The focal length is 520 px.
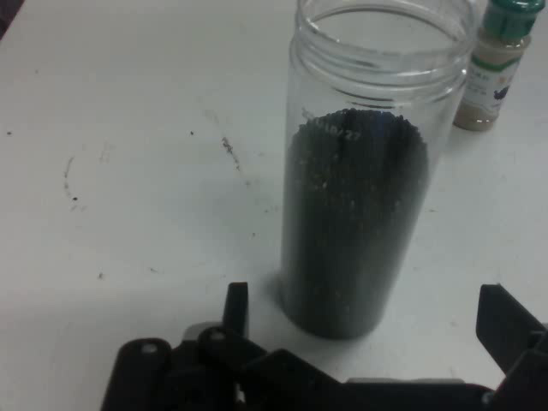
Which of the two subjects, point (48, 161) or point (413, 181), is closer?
point (413, 181)

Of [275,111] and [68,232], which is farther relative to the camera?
[275,111]

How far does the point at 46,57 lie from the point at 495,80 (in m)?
0.380

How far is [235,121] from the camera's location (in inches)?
16.43

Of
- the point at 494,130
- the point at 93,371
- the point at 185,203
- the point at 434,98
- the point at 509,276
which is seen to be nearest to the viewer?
the point at 434,98

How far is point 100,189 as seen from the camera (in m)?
0.362

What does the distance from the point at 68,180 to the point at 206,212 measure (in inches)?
4.06

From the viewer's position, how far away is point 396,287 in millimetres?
312

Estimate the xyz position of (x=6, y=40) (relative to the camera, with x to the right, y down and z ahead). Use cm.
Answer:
(-25.2, -15.5, 49.1)

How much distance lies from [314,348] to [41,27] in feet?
1.370

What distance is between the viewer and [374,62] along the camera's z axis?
0.158 meters

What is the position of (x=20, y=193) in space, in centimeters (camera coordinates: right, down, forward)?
(-17.3, -0.8, 35.8)

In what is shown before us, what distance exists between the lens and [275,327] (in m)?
0.292

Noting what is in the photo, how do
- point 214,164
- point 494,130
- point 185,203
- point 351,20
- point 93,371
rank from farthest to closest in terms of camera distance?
1. point 494,130
2. point 214,164
3. point 185,203
4. point 93,371
5. point 351,20

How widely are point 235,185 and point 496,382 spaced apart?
0.203 m

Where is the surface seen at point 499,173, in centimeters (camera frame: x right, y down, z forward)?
(16.5, -2.3, 38.1)

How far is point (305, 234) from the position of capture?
22.8 cm

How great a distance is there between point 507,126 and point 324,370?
263 millimetres

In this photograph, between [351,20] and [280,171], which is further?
[280,171]

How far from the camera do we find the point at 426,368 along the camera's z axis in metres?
0.278

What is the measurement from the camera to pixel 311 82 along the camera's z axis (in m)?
0.173

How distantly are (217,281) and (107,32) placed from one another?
0.311 meters

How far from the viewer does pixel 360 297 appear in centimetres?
25.5
